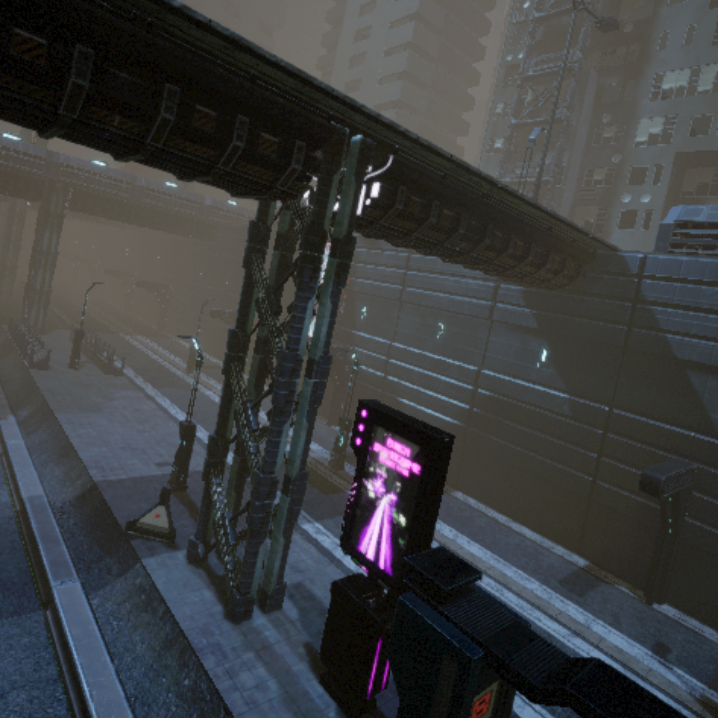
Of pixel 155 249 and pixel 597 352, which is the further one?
pixel 155 249

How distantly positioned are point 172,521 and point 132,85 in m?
12.2

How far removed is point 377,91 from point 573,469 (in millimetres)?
45738

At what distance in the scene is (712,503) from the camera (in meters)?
16.5

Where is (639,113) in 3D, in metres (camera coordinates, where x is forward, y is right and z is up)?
(31.23, 18.96, 16.66)

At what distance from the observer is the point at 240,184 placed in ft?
33.8

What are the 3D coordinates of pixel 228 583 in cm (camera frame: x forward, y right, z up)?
(1374, -351, -597)

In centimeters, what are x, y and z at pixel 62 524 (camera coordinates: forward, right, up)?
(1647, -964, -530)

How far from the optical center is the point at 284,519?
41.0ft

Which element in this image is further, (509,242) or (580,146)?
(580,146)

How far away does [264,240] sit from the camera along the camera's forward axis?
1305 cm

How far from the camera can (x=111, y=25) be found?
6.94 meters

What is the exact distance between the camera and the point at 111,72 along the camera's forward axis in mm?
7318

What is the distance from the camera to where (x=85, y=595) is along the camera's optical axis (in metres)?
12.7

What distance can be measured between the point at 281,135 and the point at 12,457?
1682 centimetres

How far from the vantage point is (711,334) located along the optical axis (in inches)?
649

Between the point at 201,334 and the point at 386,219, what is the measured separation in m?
37.3

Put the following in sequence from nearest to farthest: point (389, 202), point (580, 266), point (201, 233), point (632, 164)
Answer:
point (389, 202) → point (580, 266) → point (632, 164) → point (201, 233)

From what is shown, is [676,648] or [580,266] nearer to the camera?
[676,648]

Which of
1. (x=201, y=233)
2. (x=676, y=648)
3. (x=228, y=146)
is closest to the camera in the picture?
(x=228, y=146)

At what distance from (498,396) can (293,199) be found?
15.0 m

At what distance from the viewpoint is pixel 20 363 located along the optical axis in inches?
1200

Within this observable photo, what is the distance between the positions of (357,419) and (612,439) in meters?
12.6
